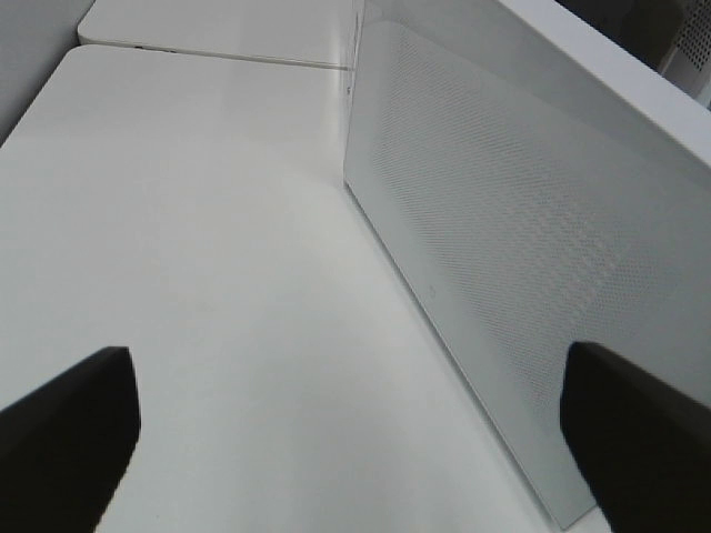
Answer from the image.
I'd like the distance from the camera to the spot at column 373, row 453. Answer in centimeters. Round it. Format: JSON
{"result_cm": 36}
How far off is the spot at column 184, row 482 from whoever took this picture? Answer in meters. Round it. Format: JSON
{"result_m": 0.34}
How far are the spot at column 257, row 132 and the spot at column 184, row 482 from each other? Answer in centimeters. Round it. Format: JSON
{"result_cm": 35}
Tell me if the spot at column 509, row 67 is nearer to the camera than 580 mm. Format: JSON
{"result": true}
